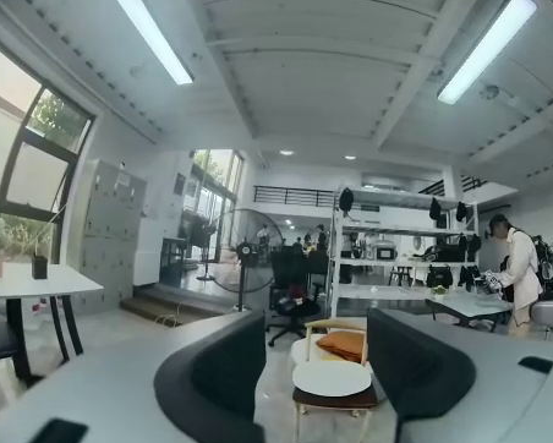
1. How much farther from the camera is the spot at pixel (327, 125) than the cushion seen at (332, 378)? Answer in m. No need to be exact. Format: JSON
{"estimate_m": 1.8}
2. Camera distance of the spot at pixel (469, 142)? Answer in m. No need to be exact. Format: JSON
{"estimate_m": 1.9}
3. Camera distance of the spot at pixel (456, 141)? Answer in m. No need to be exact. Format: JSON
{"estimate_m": 2.0}
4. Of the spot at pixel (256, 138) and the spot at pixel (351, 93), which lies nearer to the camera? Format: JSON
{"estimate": "spot at pixel (351, 93)"}
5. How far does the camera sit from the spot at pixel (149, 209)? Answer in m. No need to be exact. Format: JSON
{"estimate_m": 3.0}
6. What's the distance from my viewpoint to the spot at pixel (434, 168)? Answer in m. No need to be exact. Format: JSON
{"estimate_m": 2.5}
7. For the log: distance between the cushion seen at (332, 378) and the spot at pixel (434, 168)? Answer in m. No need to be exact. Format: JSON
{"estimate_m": 3.6}
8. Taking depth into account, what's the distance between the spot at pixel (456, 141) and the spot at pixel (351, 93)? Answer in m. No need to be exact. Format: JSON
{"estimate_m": 2.0}
